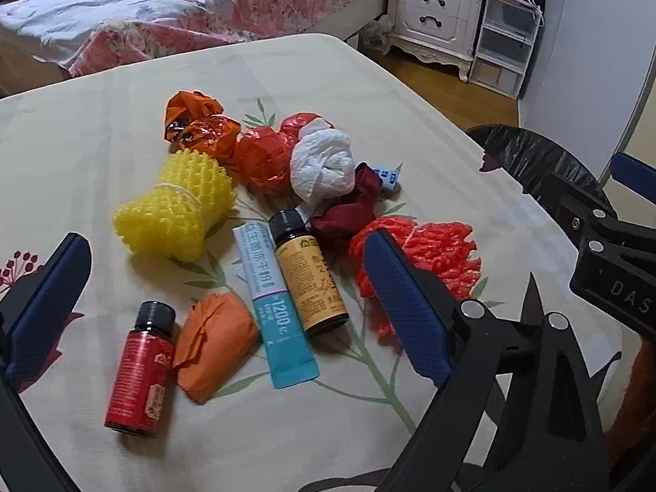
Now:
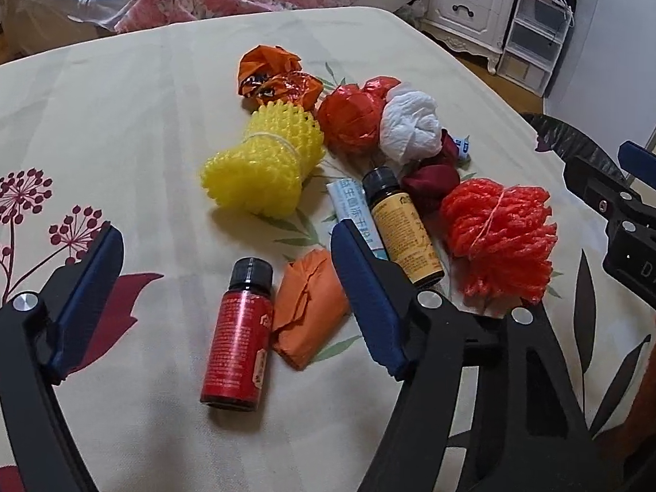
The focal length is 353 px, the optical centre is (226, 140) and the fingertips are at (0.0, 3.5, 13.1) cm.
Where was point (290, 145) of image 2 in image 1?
[190, 195]
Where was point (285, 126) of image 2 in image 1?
[187, 176]
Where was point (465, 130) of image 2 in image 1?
[397, 158]
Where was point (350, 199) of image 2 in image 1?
[253, 243]
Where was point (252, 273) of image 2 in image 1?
[153, 315]
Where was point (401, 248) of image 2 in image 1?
[300, 291]
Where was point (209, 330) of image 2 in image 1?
[117, 365]
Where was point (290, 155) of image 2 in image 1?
[188, 204]
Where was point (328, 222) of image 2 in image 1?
[237, 265]
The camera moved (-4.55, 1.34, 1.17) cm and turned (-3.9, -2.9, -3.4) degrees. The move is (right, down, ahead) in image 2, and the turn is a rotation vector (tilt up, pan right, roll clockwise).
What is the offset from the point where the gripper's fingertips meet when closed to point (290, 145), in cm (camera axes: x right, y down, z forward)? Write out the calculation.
In image 1: (190, 195)
Lens distortion: small
With the camera's turn undone = (190, 195) rotated by (3.9, 2.9, 3.4) degrees = (206, 169)
Shift in x = 206 - 290 = -84 px
Pixels from centre = 206 - 226 = -20 px
Depth = (focal length · move right - pixels from centre · move ahead) / shift = (353 · (-4.55) - (-20) · 1.17) / (-84) = (-1606.15 - (-23.4)) / (-84) = -1582.75 / (-84) = 18.8 cm
Right of the camera = (x - centre x) · depth / focal length = (290 - 226) · 18.8 / 353 = 3.4 cm
Down from the camera = (y - centre y) · depth / focal length = (145 - 140) · 18.8 / 353 = 0.3 cm
Offset = (right, down, depth) - fingertips = (3.4, 0.3, 18.8) - (0.0, 3.5, 13.1) = (3.4, -3.2, 5.7) cm
Is that point where the fingertips would close? no
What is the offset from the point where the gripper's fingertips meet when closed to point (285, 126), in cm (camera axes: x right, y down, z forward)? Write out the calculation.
In image 1: (187, 176)
Lens distortion: small
With the camera's turn undone = (187, 176) rotated by (3.9, 2.9, 3.4) degrees = (204, 150)
Shift in x = 204 - 285 = -81 px
Pixels from centre = 204 - 226 = -22 px
Depth = (focal length · move right - pixels from centre · move ahead) / shift = (353 · (-4.55) - (-22) · 1.17) / (-81) = (-1606.15 - (-25.74)) / (-81) = -1580.41 / (-81) = 19.5 cm
Right of the camera = (x - centre x) · depth / focal length = (285 - 226) · 19.5 / 353 = 3.3 cm
Down from the camera = (y - centre y) · depth / focal length = (126 - 140) · 19.5 / 353 = -0.8 cm
Offset = (right, down, depth) - fingertips = (3.3, -0.8, 19.5) - (0.0, 3.5, 13.1) = (3.3, -4.3, 6.4) cm
Is that point where the fingertips would close? no
